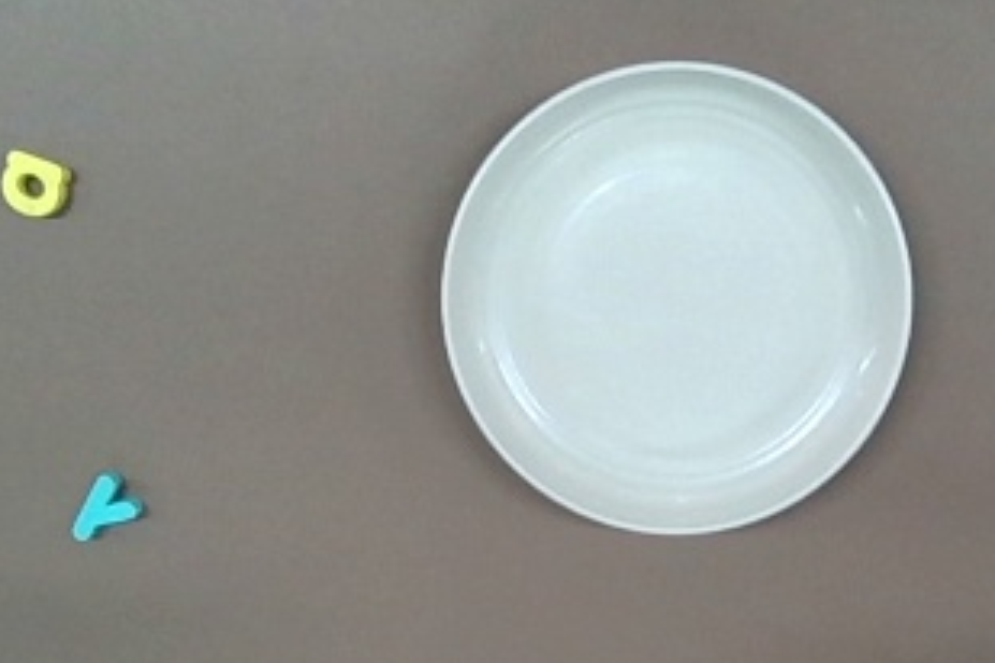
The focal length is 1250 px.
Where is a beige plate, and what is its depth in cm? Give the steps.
Position in the image: (674, 297)
Edges: (677, 62), (677, 535)
Span in pixels = 535 − 62 = 473 px
True span ≈ 19.9 cm
Depth = focal length × true span ÷ span in pixels = 1250 × 19.9 ÷ 473 = 52.6 cm
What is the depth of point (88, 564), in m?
0.582
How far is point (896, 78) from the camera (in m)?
0.522
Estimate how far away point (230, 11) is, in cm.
51.7
